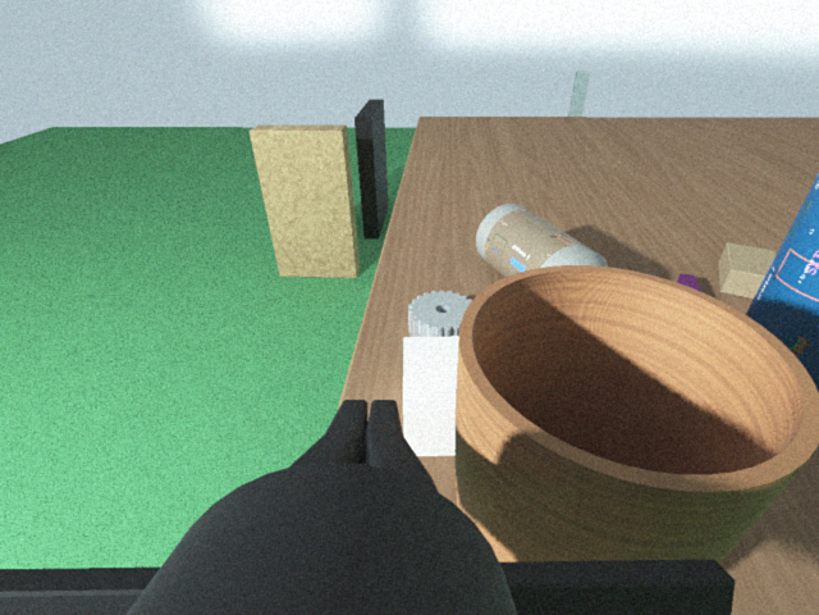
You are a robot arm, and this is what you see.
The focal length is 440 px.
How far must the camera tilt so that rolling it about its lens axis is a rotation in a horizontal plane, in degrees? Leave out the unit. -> 55
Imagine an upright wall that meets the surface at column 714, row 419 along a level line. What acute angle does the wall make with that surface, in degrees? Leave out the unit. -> 2
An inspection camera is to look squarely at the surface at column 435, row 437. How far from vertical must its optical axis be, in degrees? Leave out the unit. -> 90
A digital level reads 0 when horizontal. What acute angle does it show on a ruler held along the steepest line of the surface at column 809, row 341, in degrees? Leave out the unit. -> 90
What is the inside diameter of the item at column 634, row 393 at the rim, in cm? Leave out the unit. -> 7.9
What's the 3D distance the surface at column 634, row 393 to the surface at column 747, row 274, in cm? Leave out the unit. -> 24.2
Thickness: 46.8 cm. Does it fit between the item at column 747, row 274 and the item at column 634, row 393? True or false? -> false
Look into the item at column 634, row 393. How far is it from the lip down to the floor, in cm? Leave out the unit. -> 11.3
